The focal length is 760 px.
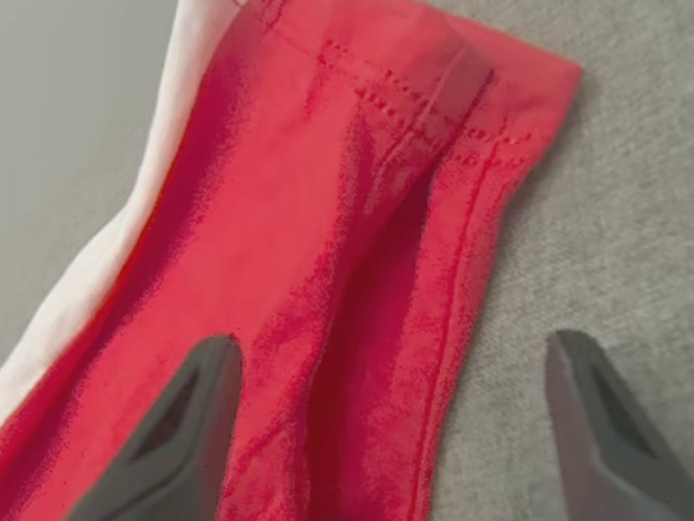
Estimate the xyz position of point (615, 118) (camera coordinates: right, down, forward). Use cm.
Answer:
(4.4, -2.3, 12.0)

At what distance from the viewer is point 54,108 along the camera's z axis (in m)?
0.713

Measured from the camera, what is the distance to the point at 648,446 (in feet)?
0.263

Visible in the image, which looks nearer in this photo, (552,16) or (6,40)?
(552,16)

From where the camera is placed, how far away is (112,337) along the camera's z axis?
20.8 cm

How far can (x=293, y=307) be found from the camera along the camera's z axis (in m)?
0.138

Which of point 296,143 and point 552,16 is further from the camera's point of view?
point 296,143

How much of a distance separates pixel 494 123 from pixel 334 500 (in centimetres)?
7.0

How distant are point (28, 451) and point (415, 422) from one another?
0.126 metres

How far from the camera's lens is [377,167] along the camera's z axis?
0.136 metres

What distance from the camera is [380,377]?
0.437 feet

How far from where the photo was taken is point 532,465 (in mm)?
110

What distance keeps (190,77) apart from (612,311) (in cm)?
13.3

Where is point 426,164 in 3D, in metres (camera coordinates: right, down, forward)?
(0.015, -0.017, 0.137)

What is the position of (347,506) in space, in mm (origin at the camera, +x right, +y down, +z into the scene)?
(0, 41, 129)

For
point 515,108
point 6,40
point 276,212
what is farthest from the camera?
point 6,40

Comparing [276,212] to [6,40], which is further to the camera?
[6,40]

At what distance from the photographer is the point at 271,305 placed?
0.146 meters

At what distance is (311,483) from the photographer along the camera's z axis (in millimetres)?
133

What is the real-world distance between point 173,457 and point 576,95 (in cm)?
8.9

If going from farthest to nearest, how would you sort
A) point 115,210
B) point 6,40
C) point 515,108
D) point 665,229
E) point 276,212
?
point 6,40, point 115,210, point 276,212, point 515,108, point 665,229

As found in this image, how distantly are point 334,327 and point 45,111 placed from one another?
65.7 centimetres

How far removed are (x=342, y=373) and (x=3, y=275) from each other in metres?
0.312
